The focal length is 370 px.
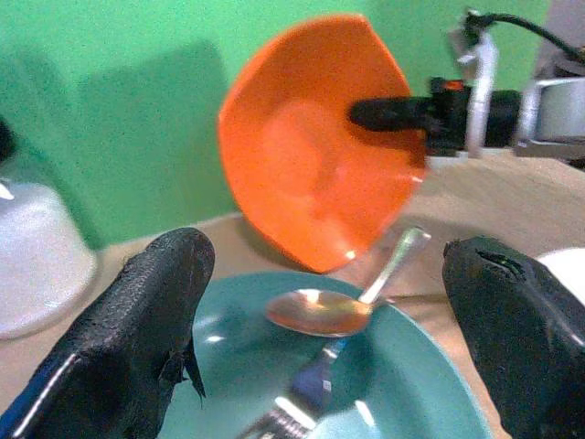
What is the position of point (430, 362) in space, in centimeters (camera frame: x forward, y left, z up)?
(20.7, -7.6, -7.9)

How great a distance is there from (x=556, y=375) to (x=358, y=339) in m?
0.183

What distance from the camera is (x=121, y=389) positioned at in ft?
0.199

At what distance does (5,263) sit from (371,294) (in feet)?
0.862

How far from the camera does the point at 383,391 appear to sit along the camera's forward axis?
21.2 cm

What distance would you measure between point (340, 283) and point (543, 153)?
0.176 meters

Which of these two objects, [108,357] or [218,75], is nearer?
[108,357]

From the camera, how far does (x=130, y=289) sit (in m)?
0.068

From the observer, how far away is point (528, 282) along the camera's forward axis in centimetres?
7.0

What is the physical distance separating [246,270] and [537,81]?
10.70 inches

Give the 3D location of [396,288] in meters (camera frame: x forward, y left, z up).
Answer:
(0.289, -0.079, -0.053)

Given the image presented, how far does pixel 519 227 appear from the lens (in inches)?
13.18

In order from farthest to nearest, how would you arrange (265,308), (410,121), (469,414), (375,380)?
1. (410,121)
2. (265,308)
3. (375,380)
4. (469,414)

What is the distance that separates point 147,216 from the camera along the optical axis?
0.383m

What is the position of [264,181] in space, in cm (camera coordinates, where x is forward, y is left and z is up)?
(32.1, 2.6, 3.4)

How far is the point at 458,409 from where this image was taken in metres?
0.185

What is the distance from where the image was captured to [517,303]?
0.228 ft

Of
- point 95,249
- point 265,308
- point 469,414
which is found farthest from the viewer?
point 95,249

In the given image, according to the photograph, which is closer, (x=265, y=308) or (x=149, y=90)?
(x=265, y=308)

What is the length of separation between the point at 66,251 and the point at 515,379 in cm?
33.3

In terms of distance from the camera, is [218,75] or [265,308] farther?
[218,75]

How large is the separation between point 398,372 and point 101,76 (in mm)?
319

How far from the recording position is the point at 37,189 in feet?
0.973
